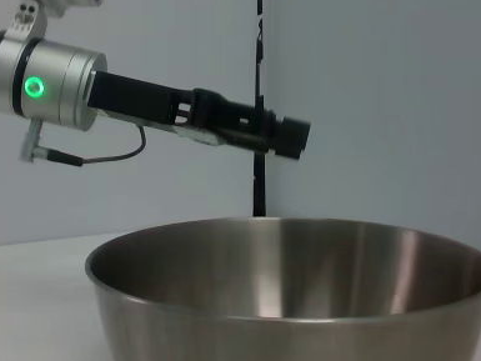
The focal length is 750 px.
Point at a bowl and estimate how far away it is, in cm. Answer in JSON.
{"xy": [247, 325], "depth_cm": 31.7}
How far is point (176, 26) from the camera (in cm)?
94.0
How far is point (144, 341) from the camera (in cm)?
34.2
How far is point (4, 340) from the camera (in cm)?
55.9
